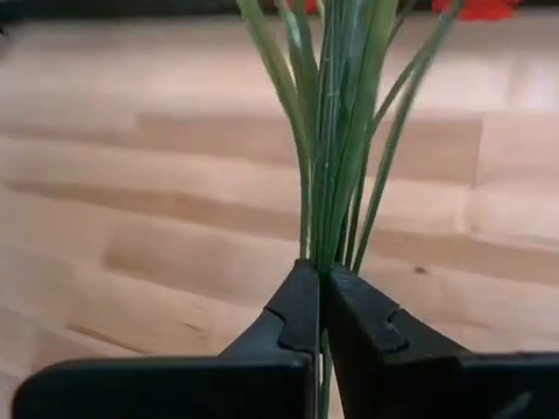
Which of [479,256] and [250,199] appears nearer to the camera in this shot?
[479,256]

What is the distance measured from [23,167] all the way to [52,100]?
0.196 ft

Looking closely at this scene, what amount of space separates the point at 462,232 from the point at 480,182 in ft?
0.09

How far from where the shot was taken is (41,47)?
326 mm

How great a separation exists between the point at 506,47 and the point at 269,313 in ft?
0.68

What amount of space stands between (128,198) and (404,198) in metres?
0.19

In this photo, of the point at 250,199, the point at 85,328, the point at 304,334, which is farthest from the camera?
the point at 85,328

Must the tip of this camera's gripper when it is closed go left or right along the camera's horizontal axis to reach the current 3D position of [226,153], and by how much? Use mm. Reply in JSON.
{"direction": "left", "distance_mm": 48}

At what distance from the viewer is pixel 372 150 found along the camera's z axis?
0.22 meters

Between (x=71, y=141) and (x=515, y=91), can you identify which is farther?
(x=71, y=141)

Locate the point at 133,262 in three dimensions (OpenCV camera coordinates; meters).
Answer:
(-0.101, 0.037, 0.262)

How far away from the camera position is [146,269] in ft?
0.84

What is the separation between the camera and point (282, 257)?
0.23m

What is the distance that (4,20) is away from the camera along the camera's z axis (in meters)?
0.34

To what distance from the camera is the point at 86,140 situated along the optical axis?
0.961 ft

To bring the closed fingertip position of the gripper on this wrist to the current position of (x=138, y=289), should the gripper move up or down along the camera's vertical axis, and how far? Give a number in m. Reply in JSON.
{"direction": "down", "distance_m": 0.036}

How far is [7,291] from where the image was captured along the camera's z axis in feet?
0.99

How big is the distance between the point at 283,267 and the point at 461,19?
17.5 cm

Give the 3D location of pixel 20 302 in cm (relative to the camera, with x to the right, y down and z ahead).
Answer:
(-20.0, 7.2, 29.4)

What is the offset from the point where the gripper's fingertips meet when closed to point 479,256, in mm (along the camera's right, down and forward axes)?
(89, 6, 81)

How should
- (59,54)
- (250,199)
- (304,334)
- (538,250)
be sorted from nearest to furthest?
(304,334)
(538,250)
(250,199)
(59,54)

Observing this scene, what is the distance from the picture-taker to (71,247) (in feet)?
0.93

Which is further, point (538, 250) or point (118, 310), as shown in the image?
point (118, 310)

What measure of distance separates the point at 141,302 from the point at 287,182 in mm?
128

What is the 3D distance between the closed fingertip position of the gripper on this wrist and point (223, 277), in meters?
0.14

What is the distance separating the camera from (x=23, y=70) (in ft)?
1.08

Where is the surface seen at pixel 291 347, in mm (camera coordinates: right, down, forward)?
(2, 22, 60)
